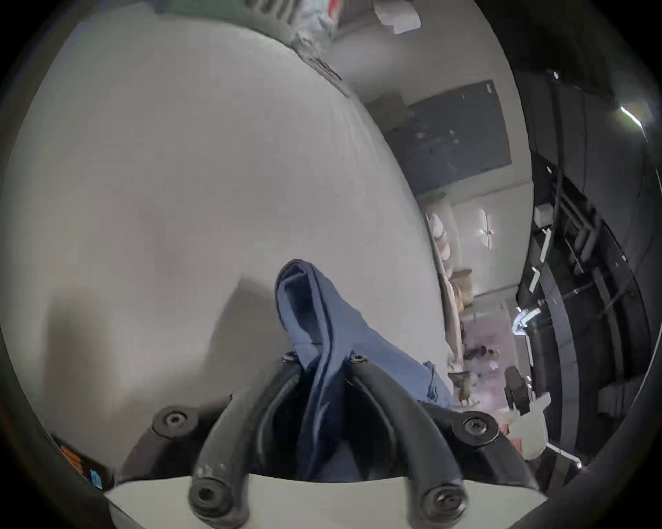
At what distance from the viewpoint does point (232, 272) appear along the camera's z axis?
113 millimetres

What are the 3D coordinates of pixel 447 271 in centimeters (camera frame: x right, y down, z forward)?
(228.1, 13.5, 344.0)

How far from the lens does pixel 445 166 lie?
2486 millimetres

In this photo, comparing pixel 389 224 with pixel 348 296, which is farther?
pixel 389 224

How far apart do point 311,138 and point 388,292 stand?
28.1 centimetres

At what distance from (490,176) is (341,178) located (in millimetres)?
3576

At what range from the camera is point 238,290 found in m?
0.114

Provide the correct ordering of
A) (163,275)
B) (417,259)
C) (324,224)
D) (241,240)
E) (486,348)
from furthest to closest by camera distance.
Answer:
(486,348)
(417,259)
(324,224)
(241,240)
(163,275)

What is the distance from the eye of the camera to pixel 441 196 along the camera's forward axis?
280.0cm

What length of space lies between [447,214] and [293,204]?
137.99 inches

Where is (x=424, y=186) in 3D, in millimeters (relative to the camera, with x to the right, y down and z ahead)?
(1552, -1291, 2866)

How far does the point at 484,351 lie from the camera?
479.7cm

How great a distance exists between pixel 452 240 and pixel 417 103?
2522 millimetres

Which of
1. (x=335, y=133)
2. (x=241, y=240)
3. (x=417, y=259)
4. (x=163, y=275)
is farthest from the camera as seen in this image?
(x=417, y=259)

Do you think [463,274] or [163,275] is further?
[463,274]

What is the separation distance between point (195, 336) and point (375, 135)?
1.010m

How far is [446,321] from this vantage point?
1.803m

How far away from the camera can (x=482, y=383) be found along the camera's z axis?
170.56 inches

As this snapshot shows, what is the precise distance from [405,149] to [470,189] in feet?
4.426

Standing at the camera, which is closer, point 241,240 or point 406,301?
point 241,240

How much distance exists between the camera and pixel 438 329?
81.3 cm

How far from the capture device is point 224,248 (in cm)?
11.2

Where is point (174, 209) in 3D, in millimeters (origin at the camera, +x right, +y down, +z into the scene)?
(-90, -32, 87)
